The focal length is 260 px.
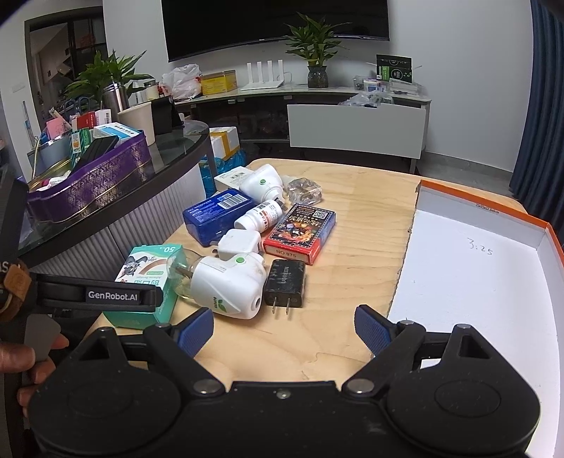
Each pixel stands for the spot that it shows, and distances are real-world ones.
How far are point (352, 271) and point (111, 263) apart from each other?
1.456ft

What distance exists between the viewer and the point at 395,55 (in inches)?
42.19

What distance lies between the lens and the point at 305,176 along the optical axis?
0.466 meters

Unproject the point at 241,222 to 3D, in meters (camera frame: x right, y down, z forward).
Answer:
(-0.050, -0.030, 0.314)

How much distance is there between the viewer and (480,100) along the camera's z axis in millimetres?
1020

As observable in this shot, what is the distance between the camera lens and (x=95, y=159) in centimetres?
35.3

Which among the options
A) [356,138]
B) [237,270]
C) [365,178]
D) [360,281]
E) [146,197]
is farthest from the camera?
[356,138]

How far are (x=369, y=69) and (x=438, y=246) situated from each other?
1.377 m

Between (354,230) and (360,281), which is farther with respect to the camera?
(354,230)

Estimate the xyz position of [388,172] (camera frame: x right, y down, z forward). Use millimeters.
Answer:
(200, -142, 461)

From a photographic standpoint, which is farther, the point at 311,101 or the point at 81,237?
the point at 311,101

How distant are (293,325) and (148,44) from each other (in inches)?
85.50

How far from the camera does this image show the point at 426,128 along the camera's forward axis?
104.5 centimetres

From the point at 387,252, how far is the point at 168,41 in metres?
1.935

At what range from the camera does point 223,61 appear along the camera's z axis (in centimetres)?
134.6

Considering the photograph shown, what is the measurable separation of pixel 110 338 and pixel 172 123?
2.388 ft

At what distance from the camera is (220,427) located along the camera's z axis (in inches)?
1.68

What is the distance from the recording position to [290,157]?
1.515 m

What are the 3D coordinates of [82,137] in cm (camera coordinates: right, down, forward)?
(-42.9, -23.4, 40.2)

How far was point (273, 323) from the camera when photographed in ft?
0.776

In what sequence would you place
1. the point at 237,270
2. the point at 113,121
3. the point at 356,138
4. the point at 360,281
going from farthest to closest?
the point at 356,138 → the point at 113,121 → the point at 360,281 → the point at 237,270

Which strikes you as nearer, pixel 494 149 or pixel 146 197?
pixel 146 197

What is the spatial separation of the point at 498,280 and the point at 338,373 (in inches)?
8.86
